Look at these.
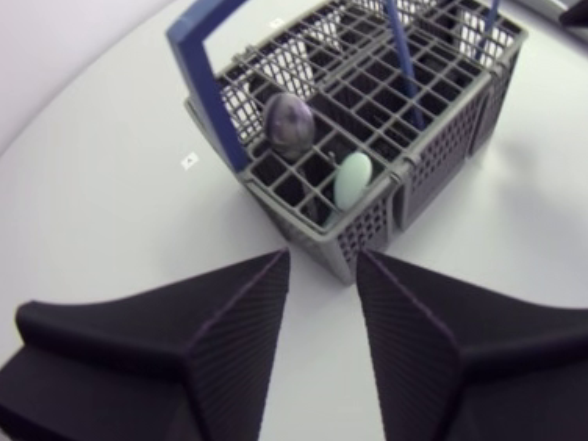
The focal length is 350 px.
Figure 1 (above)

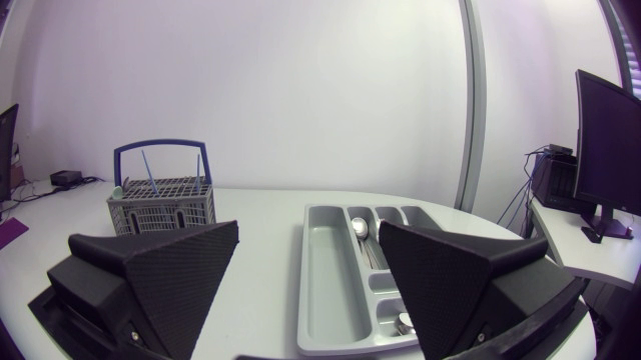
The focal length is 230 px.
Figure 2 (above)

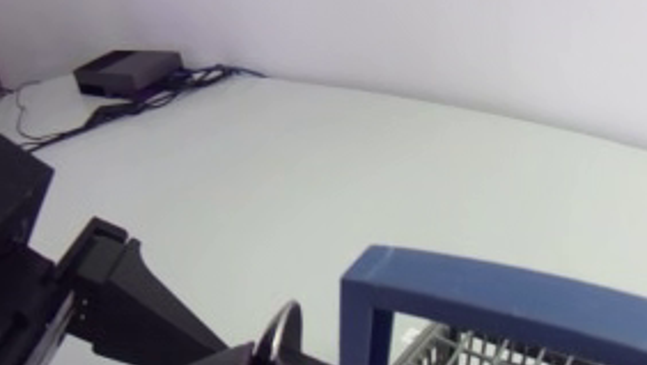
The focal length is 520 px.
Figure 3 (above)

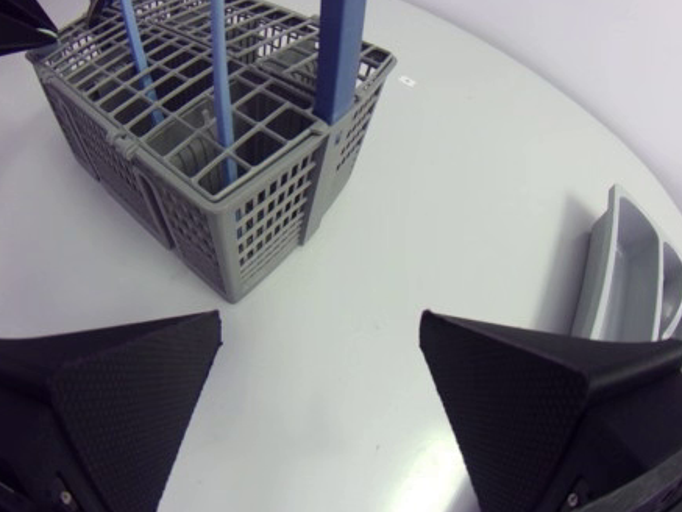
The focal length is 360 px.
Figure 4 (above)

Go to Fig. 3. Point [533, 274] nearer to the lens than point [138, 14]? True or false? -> True
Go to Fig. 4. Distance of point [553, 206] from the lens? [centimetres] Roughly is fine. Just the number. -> 33
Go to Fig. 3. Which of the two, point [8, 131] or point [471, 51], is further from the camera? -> point [8, 131]
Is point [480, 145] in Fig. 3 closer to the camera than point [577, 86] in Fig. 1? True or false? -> False
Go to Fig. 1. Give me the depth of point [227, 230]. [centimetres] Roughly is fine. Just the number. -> 32
